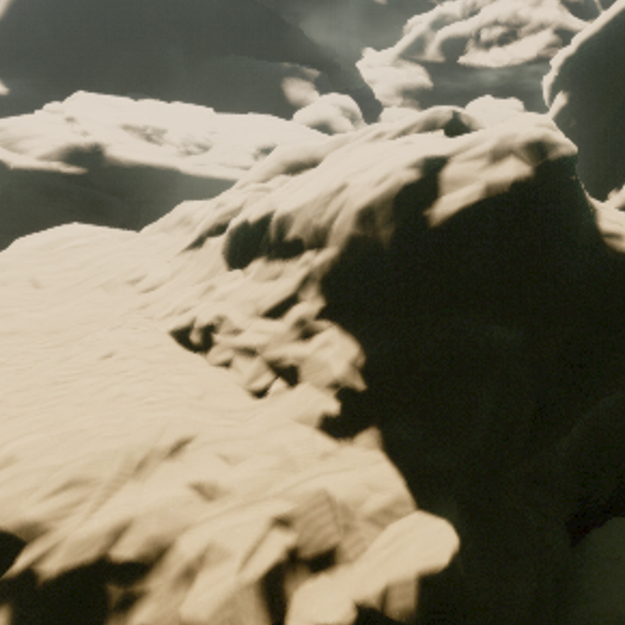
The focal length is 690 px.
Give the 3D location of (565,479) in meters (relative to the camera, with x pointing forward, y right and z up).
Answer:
(17.17, 6.66, -4.36)

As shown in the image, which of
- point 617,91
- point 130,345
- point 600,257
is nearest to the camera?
point 600,257

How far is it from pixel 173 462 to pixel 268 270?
552cm

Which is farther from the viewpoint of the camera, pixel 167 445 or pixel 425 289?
pixel 425 289

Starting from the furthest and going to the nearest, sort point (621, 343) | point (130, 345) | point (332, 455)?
point (130, 345) > point (621, 343) > point (332, 455)

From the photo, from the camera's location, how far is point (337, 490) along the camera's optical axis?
1082 cm

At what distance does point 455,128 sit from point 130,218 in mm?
34164

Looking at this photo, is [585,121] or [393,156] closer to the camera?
[393,156]

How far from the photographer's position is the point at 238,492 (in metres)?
10.9

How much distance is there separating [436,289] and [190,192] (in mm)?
39274

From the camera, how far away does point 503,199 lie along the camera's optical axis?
1176 cm

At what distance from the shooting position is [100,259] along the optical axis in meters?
22.3

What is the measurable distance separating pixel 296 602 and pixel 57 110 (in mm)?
49987

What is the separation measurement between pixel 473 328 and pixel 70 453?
22.4ft

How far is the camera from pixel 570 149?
11.9 meters

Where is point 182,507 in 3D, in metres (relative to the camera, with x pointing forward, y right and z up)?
(10.76, -1.82, -2.88)

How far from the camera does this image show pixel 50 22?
79.1 m

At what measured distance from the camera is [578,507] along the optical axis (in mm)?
17019

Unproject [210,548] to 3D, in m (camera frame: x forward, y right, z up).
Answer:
(10.24, -1.35, -3.34)

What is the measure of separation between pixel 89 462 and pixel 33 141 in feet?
139

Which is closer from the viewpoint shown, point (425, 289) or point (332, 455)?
point (332, 455)

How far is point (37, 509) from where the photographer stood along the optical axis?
1084cm

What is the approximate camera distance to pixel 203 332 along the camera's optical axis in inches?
614
